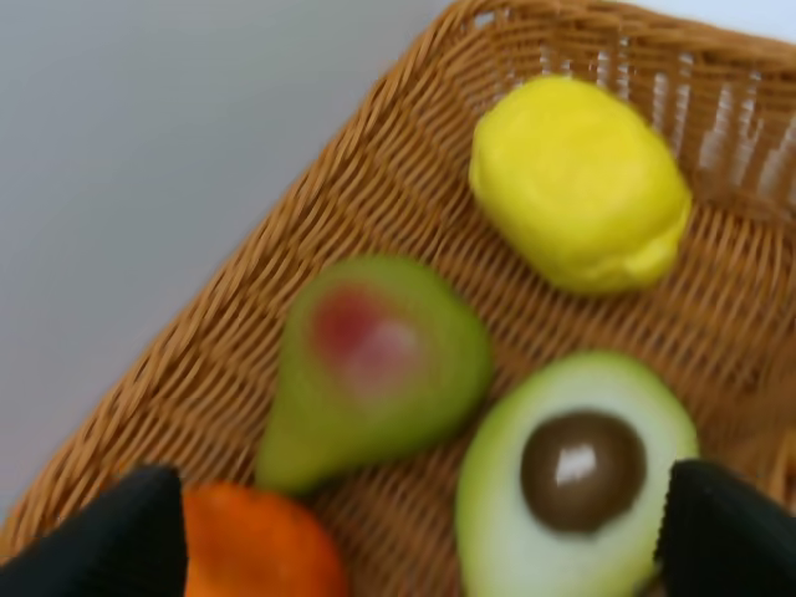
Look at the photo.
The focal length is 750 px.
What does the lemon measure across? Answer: 75mm
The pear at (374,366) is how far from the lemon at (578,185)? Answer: 80mm
